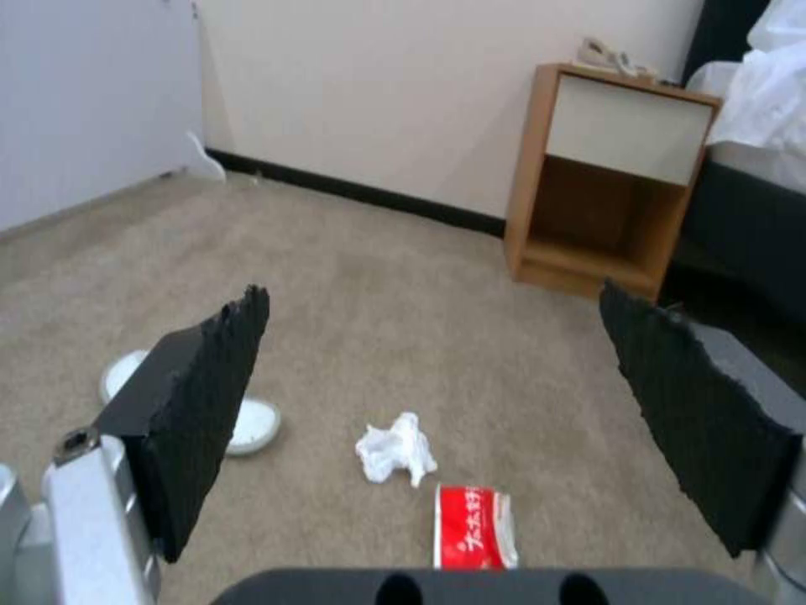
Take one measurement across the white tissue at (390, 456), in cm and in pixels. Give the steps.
Physical span ≈ 9.5 cm
Edge pixels: (363, 467), (427, 443)
Apparent span = sqrt((427 - 363)^2 + (467 - 443)^2) = 68 px
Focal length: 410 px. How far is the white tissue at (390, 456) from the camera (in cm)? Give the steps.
Depth = focal length * physical span / apparent span = 410 * 9.5 / 68 = 57.3 cm
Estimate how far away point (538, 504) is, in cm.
57.3
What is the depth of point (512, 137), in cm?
135.6
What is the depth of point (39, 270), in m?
0.81
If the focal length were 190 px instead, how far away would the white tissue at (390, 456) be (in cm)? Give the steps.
Depth = focal length * physical span / apparent span = 190 * 9.5 / 68 = 26.5 cm
